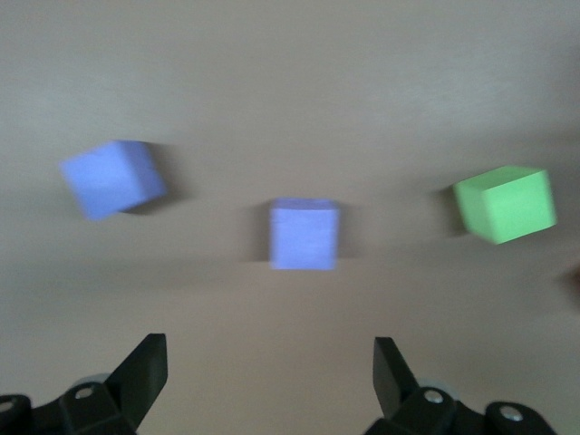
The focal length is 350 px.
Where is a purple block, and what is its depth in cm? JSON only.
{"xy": [113, 177], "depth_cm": 32.6}
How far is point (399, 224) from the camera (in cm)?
40.6
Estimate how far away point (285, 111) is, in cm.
37.4
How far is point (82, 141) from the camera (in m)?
0.37
